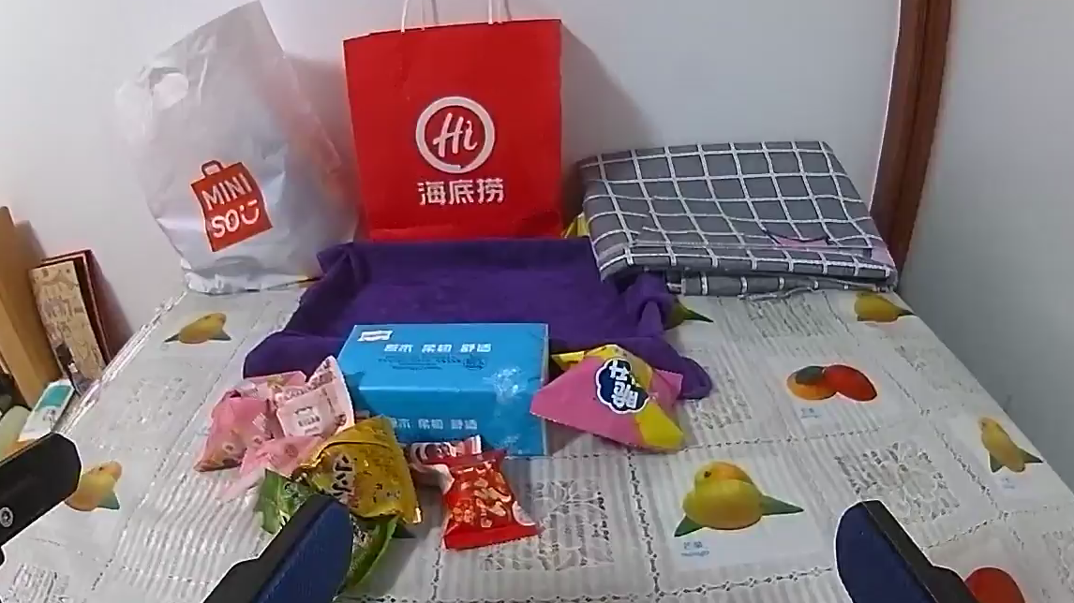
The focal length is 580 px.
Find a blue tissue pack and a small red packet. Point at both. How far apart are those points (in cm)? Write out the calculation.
Blue tissue pack: pixel (443, 381), depth ≈ 36.5 cm
Small red packet: pixel (485, 512), depth ≈ 32.2 cm
Gap in the image plane ≈ 8.1 cm
Depth gap = 36.5 - 32.2 = 4.3 cm
Total distance = √(gap in the image plane² + depth gap²) = √(8.1² + 4.3²) = 9.2 cm
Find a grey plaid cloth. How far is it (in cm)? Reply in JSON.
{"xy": [720, 216], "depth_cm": 63.0}
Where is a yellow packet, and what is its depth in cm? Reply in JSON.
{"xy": [360, 466], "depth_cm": 29.8}
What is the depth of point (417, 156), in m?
0.571
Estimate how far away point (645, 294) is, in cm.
51.1
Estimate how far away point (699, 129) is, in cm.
69.3
